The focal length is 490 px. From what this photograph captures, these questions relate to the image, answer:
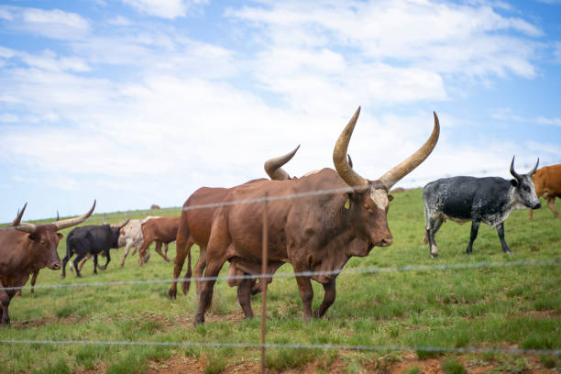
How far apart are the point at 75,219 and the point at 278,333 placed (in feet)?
17.2

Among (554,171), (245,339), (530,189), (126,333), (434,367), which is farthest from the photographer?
(554,171)

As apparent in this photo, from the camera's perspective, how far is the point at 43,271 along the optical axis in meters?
19.3

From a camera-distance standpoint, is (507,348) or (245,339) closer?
(507,348)

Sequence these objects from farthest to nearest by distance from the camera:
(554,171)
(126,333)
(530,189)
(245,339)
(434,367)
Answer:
(554,171), (530,189), (126,333), (245,339), (434,367)

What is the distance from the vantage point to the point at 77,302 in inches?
394

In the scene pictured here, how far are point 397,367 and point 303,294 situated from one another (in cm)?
185

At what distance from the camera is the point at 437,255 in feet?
34.9

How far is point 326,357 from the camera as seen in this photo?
4.56 metres

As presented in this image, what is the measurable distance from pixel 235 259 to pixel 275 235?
2.60 ft

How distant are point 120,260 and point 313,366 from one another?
18.1m

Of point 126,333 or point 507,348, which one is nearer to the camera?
point 507,348

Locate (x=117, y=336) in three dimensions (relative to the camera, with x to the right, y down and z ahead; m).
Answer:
(-2.10, 1.93, 6.30)

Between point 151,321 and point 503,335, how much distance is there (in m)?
4.65

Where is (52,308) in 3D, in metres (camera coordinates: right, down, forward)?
(-4.62, 2.46, 9.91)

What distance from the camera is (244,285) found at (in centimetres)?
695

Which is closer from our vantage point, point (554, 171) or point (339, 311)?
point (339, 311)

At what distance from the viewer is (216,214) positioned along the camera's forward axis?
6883mm

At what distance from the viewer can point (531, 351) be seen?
3295mm

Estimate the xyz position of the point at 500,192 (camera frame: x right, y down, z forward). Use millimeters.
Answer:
(4760, 109, 10602)

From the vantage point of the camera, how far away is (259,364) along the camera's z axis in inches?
185

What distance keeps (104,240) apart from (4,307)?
974 centimetres

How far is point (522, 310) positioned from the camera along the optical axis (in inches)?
231
